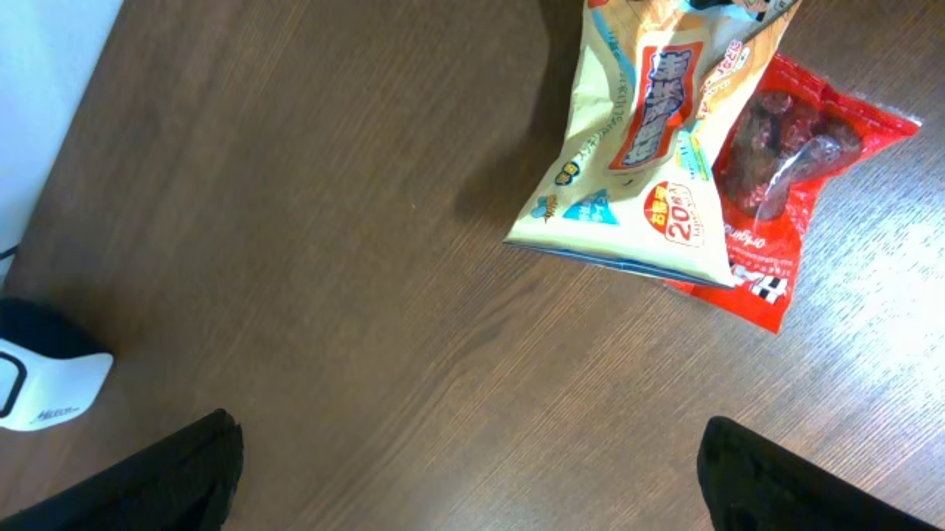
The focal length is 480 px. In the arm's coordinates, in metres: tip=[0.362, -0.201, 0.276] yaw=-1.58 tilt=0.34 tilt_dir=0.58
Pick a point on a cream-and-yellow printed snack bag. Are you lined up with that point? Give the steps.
Cream-and-yellow printed snack bag: at (622, 213)
Going straight down, the gripper lands at: (542, 256)
Error right in the image ~ 0.049 m
Error up in the image ~ 0.037 m
Image right, in the arm's axes = (cos(yaw), sin(yaw)) = (cos(-1.58), sin(-1.58)) = (-0.009, -1.000)
Image up, in the arm's axes = (-sin(yaw), cos(yaw)) = (1.000, -0.009)
Move = error right * image right + error up * image up = 0.049 * (-0.009, -1.000) + 0.037 * (1.000, -0.009) = (0.037, -0.049) m
Target = tip + move = (0.362, -0.201) + (0.037, -0.049) = (0.399, -0.250) m
Distance to move = sqrt(0.037**2 + (-0.049)**2) = 0.061 m
Lined up (within 0.02 m)? 0.061 >= 0.02, so no
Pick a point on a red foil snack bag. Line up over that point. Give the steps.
Red foil snack bag: at (808, 130)
Going straight down, the gripper lands at: (542, 256)
Error right in the image ~ 0.156 m
Error up in the image ~ 0.086 m
Image right, in the arm's axes = (cos(yaw), sin(yaw)) = (cos(-1.58), sin(-1.58)) = (-0.009, -1.000)
Image up, in the arm's axes = (-sin(yaw), cos(yaw)) = (1.000, -0.009)
Move = error right * image right + error up * image up = 0.156 * (-0.009, -1.000) + 0.086 * (1.000, -0.009) = (0.085, -0.157) m
Target = tip + move = (0.362, -0.201) + (0.085, -0.157) = (0.447, -0.358) m
Distance to move = sqrt(0.085**2 + (-0.157)**2) = 0.179 m
Lined up to begin with (within 0.02 m)? 0.179 >= 0.02, so no
